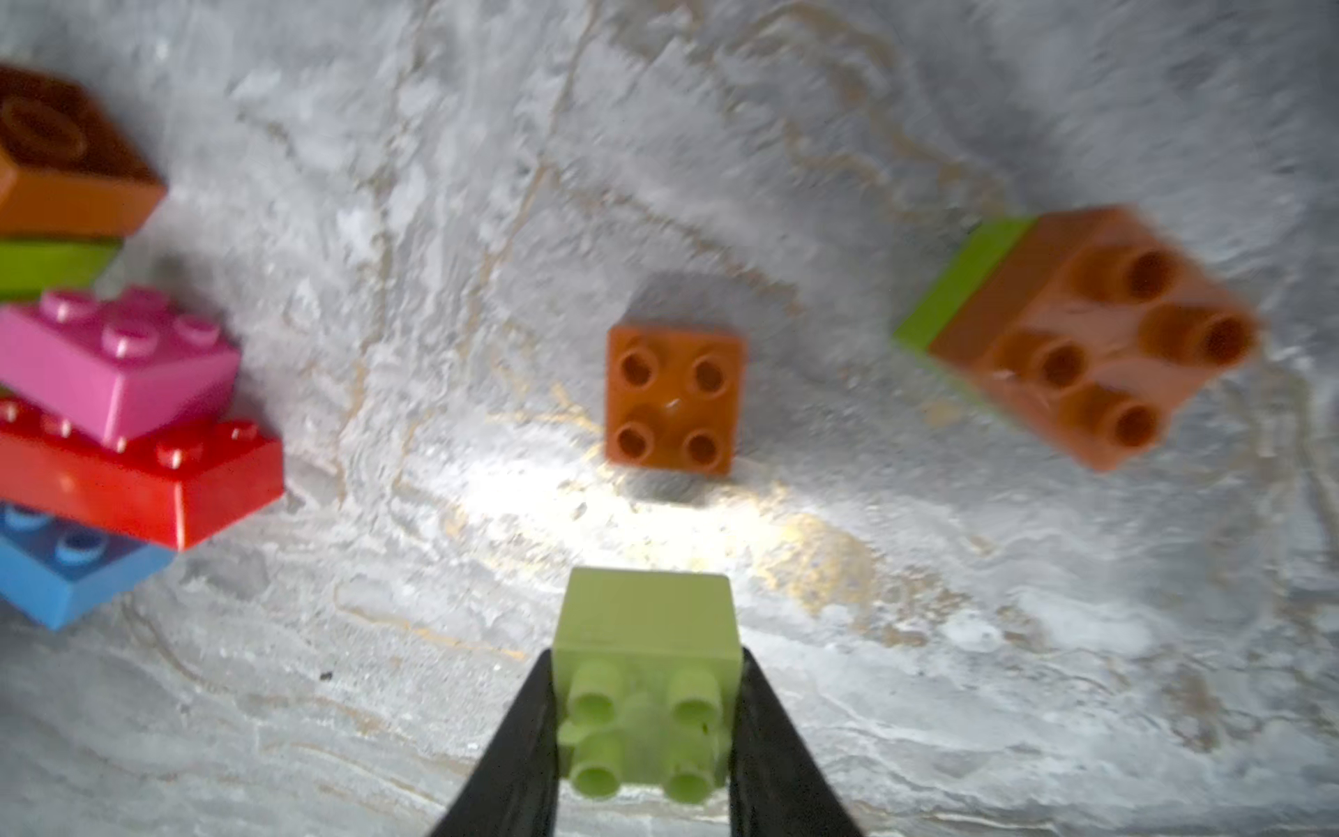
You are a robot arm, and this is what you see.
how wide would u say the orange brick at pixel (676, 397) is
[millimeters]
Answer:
31
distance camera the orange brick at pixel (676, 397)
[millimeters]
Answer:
109
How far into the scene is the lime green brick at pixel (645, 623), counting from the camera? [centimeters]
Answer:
8.7
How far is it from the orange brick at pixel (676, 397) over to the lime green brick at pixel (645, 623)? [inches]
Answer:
1.8
